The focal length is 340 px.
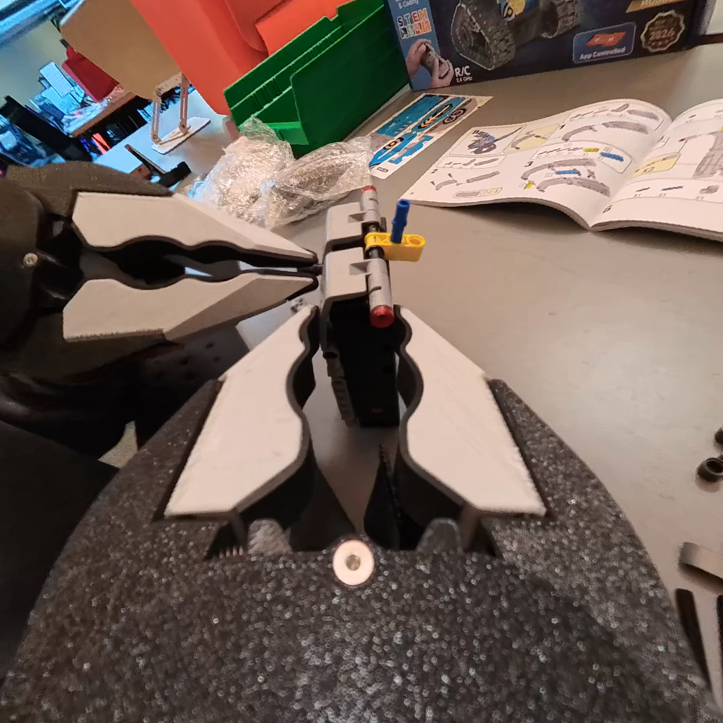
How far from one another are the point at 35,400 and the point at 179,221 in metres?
0.190

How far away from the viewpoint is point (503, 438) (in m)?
0.077

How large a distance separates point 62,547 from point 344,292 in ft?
0.771

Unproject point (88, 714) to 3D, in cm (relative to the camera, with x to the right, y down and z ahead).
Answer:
(-3.1, 3.9, 4.1)

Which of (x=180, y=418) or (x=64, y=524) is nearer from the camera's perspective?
(x=180, y=418)

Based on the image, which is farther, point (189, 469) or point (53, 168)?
point (53, 168)

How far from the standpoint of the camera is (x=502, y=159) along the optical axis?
302mm

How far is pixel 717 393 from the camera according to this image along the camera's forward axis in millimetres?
157

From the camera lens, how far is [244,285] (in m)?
0.135

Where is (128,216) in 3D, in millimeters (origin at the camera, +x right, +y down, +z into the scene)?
(-96, -61, 137)

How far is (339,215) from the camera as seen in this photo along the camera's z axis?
0.477 ft

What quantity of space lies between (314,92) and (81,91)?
581.1 centimetres

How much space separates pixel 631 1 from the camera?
292 mm

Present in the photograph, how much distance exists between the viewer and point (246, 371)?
0.096 meters

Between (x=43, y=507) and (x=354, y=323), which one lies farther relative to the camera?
(x=43, y=507)

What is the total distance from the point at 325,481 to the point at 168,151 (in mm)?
1084

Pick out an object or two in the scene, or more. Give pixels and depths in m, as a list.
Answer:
- yellow connector (395, 246): 0.131 m
- open instruction booklet (612, 164): 0.241 m
- table (568, 355): 0.192 m
- green bin (316, 85): 0.422 m
- short blue pin (400, 220): 0.124 m

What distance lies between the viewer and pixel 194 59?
679 millimetres
